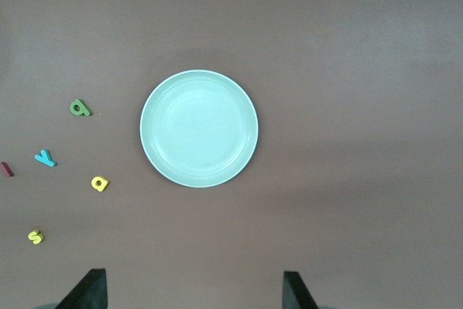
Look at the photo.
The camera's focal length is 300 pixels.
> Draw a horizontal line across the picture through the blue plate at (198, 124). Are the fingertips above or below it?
below
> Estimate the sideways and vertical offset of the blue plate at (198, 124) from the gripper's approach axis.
1.8 centimetres left / 9.4 centimetres up
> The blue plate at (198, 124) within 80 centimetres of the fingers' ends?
yes
